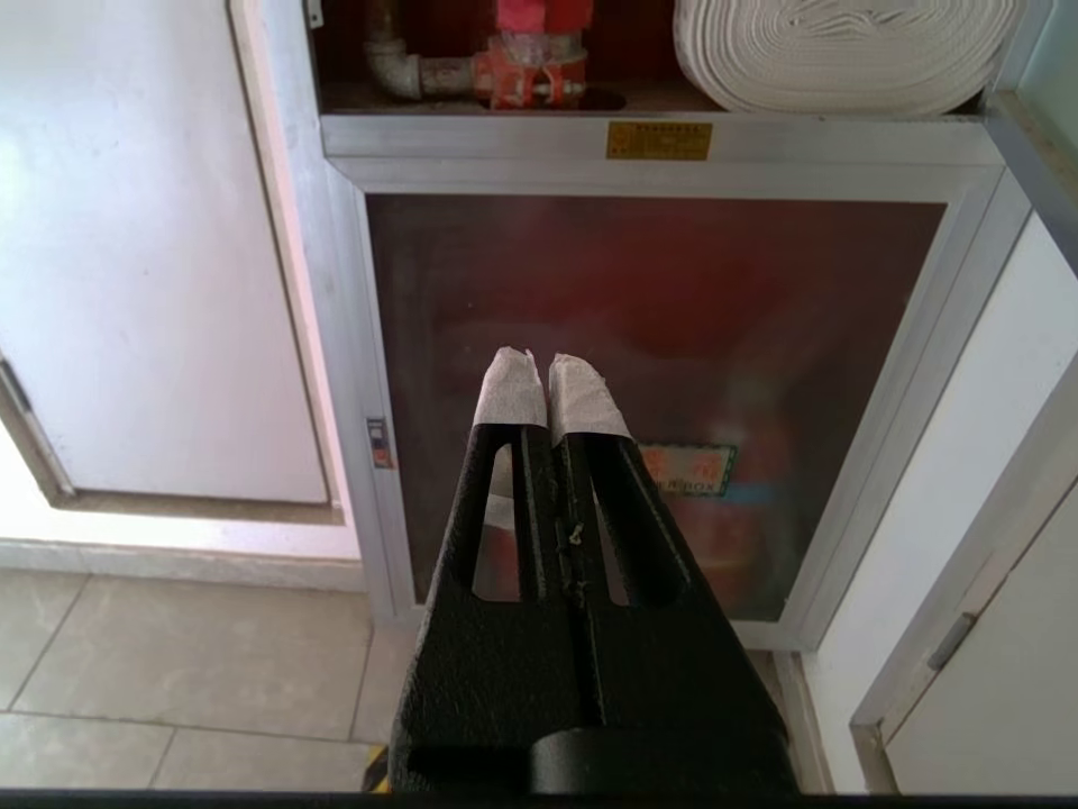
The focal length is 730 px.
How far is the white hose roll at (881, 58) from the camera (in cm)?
60.7
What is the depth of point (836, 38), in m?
0.624
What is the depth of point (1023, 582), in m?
0.709
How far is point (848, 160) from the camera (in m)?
0.648
